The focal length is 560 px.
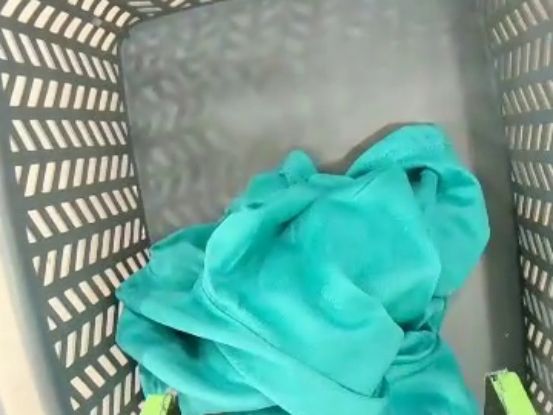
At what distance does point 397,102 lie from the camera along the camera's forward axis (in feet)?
0.93

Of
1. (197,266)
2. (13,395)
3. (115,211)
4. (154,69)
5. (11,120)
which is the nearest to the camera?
(11,120)

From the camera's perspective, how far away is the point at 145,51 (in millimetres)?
297

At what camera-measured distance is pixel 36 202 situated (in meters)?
0.21

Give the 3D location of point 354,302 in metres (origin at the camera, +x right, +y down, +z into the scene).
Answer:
(0.027, 0.033, 0.188)

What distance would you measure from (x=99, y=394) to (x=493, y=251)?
0.703 feet

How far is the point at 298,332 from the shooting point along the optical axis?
186 millimetres

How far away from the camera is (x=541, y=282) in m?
0.25

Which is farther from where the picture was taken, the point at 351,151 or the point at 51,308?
the point at 351,151

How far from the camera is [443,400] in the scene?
214 mm

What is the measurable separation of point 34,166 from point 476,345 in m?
0.25

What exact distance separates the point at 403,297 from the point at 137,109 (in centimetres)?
18.2

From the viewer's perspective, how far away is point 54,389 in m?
0.20

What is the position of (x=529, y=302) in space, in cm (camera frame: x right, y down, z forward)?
(13.4, 5.0, 27.2)

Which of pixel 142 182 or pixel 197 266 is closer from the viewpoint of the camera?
pixel 197 266

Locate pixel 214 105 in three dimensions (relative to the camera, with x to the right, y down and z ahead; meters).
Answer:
(-0.034, -0.055, 0.296)

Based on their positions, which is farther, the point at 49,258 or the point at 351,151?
the point at 351,151

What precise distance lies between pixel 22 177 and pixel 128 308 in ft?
0.25

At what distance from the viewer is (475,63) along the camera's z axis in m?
0.27

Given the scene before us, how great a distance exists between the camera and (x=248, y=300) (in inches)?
7.83

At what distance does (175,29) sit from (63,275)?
14.9 cm

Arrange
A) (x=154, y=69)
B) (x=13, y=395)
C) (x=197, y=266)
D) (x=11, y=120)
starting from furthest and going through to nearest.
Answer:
1. (x=13, y=395)
2. (x=154, y=69)
3. (x=197, y=266)
4. (x=11, y=120)

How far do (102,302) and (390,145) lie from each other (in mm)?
155
